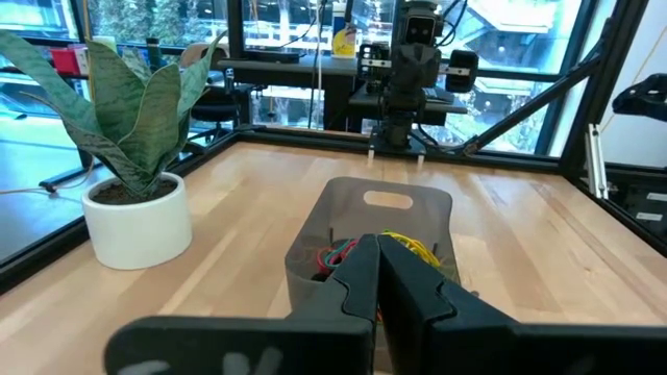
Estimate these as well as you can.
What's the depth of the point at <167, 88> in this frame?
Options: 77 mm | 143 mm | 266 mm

266 mm

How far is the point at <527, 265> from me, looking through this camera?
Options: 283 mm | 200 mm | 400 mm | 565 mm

400 mm

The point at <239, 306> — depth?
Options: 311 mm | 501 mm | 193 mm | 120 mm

311 mm

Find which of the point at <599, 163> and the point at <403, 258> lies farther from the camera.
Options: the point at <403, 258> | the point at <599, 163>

the point at <599, 163>

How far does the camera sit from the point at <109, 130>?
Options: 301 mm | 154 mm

301 mm

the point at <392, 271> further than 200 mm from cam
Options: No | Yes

No

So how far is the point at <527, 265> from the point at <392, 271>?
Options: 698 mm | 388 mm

388 mm

